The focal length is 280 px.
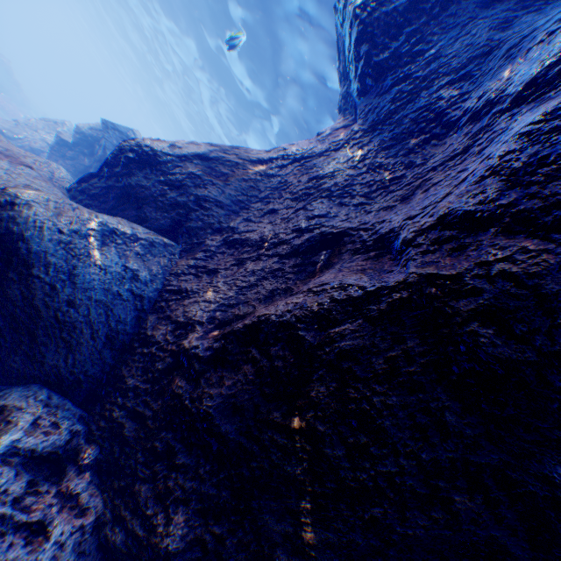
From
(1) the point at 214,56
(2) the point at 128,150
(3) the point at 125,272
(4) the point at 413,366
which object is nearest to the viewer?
(4) the point at 413,366

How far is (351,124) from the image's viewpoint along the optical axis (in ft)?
14.2

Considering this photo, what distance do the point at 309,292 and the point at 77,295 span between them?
2199mm

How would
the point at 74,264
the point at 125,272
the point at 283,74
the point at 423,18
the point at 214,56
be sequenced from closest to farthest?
the point at 74,264
the point at 125,272
the point at 423,18
the point at 283,74
the point at 214,56

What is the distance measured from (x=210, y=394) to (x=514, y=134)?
2.61 meters

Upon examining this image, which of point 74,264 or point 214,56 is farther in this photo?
point 214,56

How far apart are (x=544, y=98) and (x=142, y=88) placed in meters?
53.6

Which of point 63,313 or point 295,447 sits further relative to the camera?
point 63,313

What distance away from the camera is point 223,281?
9.99ft

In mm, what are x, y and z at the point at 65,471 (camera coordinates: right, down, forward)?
(-1699, 1505, 2215)

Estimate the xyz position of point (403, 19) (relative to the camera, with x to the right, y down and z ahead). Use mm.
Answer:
(1464, -3100, 3334)

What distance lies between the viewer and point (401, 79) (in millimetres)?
3324

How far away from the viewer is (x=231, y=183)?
397cm

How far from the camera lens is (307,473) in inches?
66.8

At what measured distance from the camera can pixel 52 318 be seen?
2.57 metres

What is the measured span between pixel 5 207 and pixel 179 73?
95.1ft

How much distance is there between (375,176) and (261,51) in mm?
14478

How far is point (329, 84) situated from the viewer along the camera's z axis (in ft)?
37.1

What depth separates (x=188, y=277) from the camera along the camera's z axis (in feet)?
10.5

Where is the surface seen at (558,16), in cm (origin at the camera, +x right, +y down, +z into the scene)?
(221, -210, 223)

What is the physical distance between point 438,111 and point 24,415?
4579 mm

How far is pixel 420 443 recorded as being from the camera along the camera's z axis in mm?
1456

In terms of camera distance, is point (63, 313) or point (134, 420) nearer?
point (134, 420)
